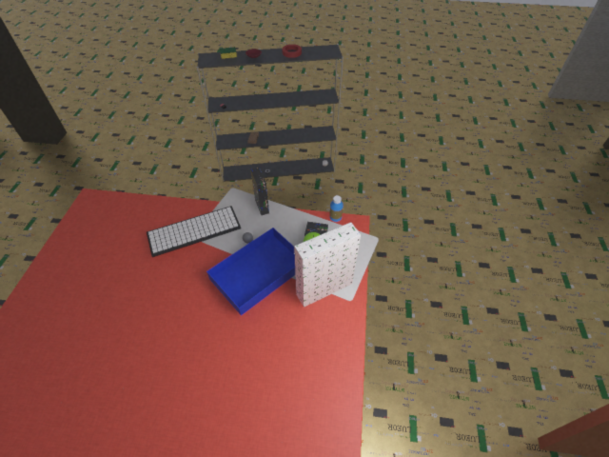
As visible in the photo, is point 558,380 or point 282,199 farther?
point 282,199

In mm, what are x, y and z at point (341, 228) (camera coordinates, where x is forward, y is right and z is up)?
(1228, 115, 1)

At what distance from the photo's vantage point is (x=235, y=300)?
1394mm

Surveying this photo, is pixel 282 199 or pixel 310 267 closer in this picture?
pixel 310 267

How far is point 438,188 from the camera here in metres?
2.782

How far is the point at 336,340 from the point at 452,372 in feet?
3.209

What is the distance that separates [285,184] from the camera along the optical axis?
2.812 meters

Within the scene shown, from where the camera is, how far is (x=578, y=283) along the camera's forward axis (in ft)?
7.495

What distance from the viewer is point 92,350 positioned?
128.3 centimetres

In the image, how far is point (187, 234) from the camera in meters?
1.565

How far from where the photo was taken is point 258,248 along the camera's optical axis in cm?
153.9

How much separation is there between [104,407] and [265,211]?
0.876 m

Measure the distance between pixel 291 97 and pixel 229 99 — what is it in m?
0.388

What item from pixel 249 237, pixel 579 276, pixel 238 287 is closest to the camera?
pixel 238 287

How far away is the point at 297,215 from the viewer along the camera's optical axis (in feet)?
5.410

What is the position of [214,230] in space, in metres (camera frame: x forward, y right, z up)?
(1.581, -0.362, -0.010)

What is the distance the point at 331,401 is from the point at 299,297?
0.358m
